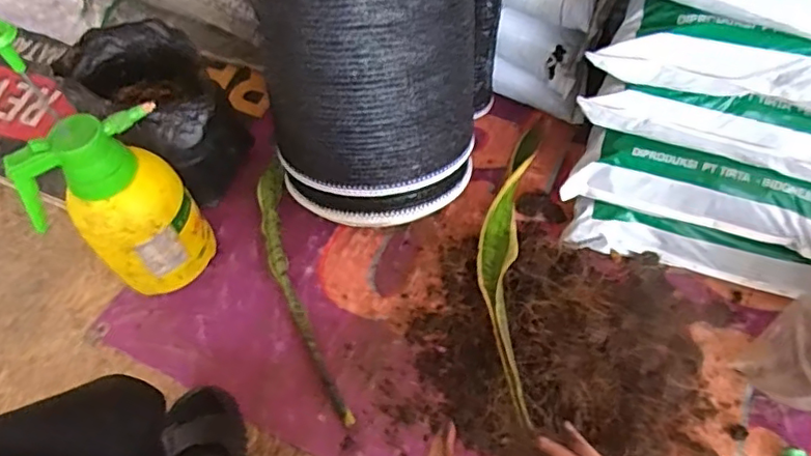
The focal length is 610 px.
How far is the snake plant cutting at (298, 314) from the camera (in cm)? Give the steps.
Endpoints: (269, 162), (346, 427)
Physical size ≈ 36.9 cm
Apparent size = √((346 - 269)² + (427 - 162)²) = 276 px
Distance from the camera = focal length × physical size / apparent size = 610 × 36.9 / 276 = 81.6 cm
